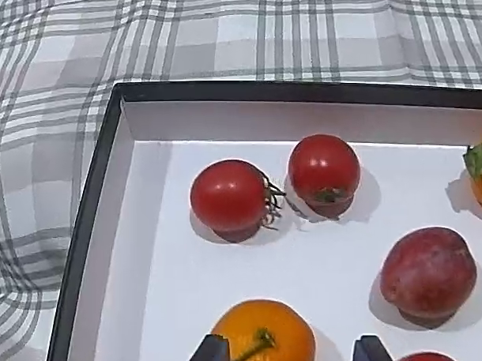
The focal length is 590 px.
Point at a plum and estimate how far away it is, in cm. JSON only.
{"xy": [428, 276], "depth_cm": 23.6}
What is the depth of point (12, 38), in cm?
37.3
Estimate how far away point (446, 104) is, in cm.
29.1
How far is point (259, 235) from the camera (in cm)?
28.3
